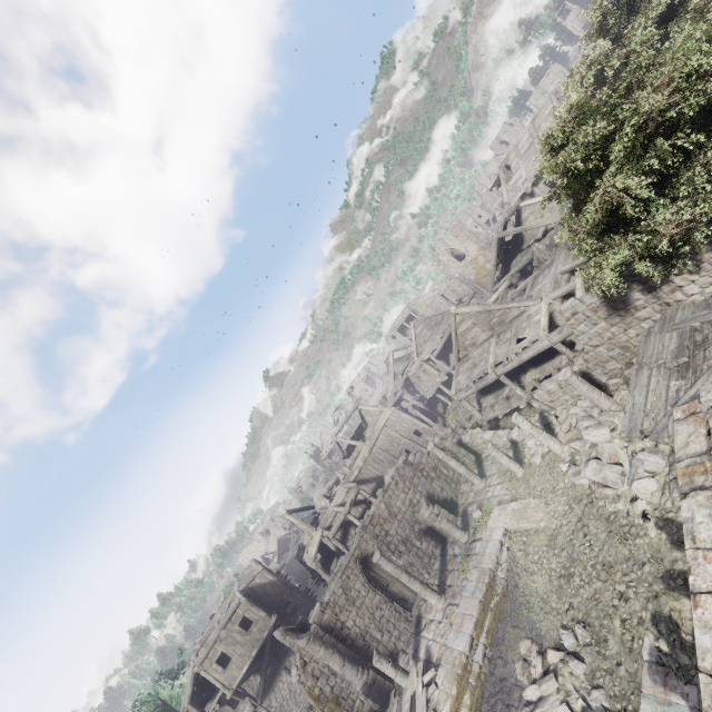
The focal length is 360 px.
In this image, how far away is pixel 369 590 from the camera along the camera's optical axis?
19.3 metres

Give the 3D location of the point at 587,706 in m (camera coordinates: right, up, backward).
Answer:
(6.26, -9.47, -9.60)

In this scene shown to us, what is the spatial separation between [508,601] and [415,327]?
3217 centimetres

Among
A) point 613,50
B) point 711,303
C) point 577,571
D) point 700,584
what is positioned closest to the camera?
point 700,584

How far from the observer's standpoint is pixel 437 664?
15.4m

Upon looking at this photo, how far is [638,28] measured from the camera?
606 inches

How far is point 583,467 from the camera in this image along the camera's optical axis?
42.1ft

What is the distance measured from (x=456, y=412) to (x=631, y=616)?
27.3 meters

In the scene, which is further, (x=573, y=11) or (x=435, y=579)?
(x=573, y=11)

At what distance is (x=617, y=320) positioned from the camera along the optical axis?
1345cm

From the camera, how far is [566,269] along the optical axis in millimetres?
19609

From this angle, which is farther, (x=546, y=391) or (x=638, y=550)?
(x=546, y=391)

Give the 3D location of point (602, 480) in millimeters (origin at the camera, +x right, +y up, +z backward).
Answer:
(8566, -4312, -12375)

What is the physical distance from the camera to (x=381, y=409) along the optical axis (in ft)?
128

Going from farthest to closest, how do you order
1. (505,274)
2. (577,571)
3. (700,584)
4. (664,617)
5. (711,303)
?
(505,274)
(577,571)
(711,303)
(664,617)
(700,584)

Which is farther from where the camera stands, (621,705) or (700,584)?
(621,705)

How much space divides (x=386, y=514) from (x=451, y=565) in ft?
14.3

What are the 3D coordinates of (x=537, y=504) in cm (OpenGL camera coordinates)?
(807, -659, -1580)

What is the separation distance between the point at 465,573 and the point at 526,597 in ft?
13.7

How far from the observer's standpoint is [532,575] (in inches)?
553

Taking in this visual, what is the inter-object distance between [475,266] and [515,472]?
39.8 m

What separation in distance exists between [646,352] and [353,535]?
28201 mm

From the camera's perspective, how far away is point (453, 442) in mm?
25000
